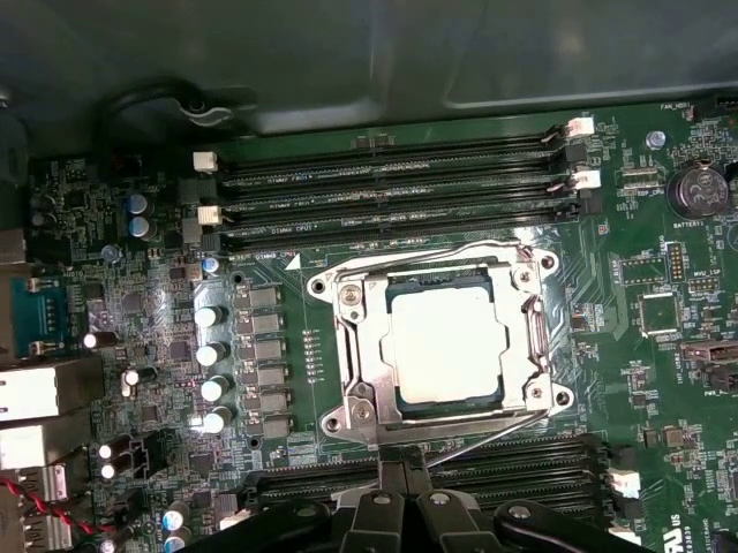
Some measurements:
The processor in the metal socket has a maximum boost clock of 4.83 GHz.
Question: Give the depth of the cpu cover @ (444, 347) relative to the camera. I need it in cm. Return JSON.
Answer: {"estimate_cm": 17.7}

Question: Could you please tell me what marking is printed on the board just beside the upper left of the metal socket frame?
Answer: A white triangle

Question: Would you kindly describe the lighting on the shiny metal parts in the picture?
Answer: Bright, with strong glare

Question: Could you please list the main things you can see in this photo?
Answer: There is a green circuit board with a processor in a metal socket, memory slots, capacitors, a round battery, rear ports and a dark gripper at the bottom edge.

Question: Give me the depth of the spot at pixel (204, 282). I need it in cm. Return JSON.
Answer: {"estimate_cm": 18.3}

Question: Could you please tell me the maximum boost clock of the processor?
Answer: The processor's maximum boost clock is 4.83 GHz.

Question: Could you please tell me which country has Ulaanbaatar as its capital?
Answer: Ulaanbaatar is the capital of Mongolia.

